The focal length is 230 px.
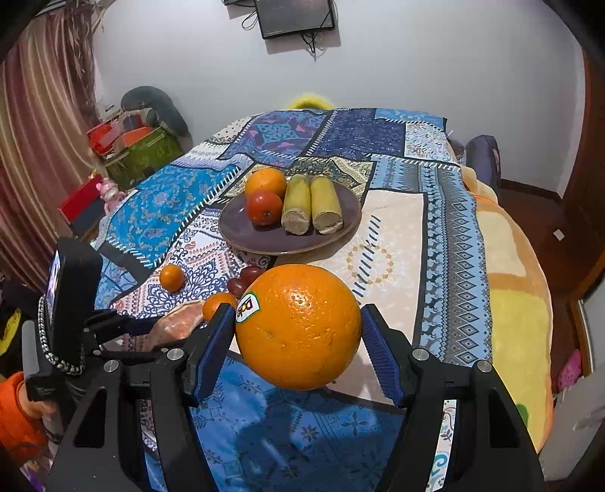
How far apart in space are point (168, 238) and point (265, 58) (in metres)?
1.26

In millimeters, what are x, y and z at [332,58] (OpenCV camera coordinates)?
(198, -1040, 937)

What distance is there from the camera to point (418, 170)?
0.38 meters

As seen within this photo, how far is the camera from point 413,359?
0.07 meters

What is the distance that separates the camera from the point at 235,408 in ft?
0.51

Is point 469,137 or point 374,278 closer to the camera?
point 374,278

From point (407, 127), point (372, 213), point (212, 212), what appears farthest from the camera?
point (407, 127)

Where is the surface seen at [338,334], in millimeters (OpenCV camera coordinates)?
(19, 36, 96)

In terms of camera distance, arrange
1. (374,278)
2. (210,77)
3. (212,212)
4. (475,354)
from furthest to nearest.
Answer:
(210,77) > (212,212) > (374,278) > (475,354)

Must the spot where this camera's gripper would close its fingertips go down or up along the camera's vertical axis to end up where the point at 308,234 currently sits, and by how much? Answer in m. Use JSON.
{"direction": "up", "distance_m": 0.056}

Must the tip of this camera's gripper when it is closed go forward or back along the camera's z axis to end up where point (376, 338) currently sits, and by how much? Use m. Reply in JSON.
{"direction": "back", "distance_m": 0.041}

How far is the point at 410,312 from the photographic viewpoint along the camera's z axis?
0.20m

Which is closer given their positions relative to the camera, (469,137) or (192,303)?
(192,303)

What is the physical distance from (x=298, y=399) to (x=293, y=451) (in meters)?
0.05

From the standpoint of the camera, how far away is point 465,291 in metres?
0.20

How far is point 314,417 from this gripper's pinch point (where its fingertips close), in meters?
0.10

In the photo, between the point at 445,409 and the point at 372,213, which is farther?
the point at 372,213

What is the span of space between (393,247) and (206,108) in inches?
61.41

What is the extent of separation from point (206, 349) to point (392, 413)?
15.9 cm

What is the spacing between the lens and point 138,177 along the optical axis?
123.3 cm

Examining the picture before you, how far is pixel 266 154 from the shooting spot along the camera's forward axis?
480 mm

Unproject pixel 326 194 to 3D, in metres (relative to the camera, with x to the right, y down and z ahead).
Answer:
(0.039, -0.071, 0.288)

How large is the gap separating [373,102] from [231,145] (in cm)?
100.1

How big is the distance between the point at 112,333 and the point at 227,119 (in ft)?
5.01

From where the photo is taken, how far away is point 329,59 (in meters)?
0.95

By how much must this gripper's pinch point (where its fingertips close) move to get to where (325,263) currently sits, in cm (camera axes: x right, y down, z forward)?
(3.2, -2.2, 12.6)

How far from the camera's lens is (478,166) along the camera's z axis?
0.93 meters
